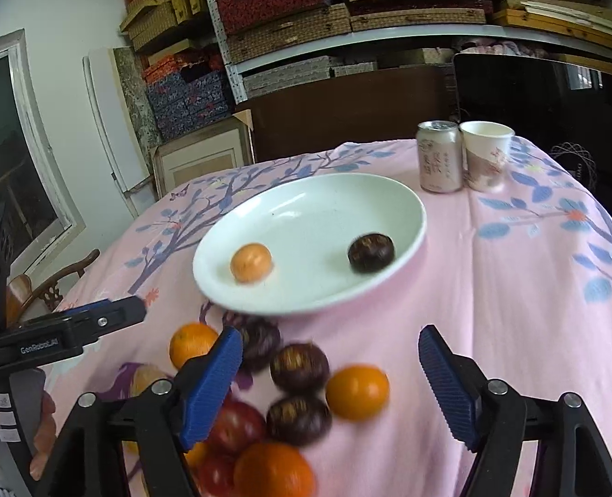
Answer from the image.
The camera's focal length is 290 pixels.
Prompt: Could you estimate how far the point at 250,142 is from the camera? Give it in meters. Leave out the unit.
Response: 1.178

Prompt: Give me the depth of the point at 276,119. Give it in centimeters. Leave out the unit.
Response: 113.9

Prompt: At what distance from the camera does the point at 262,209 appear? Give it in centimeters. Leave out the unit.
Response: 40.2

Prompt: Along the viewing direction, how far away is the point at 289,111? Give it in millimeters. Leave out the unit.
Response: 1109

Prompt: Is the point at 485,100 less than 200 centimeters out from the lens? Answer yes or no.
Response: yes

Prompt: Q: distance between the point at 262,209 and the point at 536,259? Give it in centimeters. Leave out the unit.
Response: 34.5

